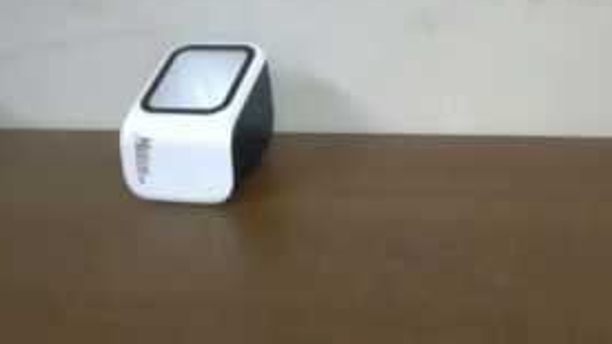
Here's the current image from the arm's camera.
Operator: Say the depth of point <566, 140>. (Unit: cm) Tell me briefly.
Robot: About 59.1 centimetres from the camera.
Operator: What is the direct line distance between point <129, 3> and point <34, 311>? (Unit: cm) Tell me briefly.
Robot: ~31.1 centimetres
Operator: point <74, 116> further from lens than point <216, 109>
Robot: yes
Operator: I want the depth gap: how far behind point <34, 311> is point <162, 165>? (Unit: cm) Tell me briefly.
Robot: Around 10.0 centimetres, I think.
Operator: Not the pixel distance, the real one: how far is point <162, 165> from point <566, 140>? (Unit: cm) Tell me briefly.
Robot: 32.8 centimetres
Operator: In terms of distance from the camera, does point <207, 211> exceed point <129, 3>?
Robot: no
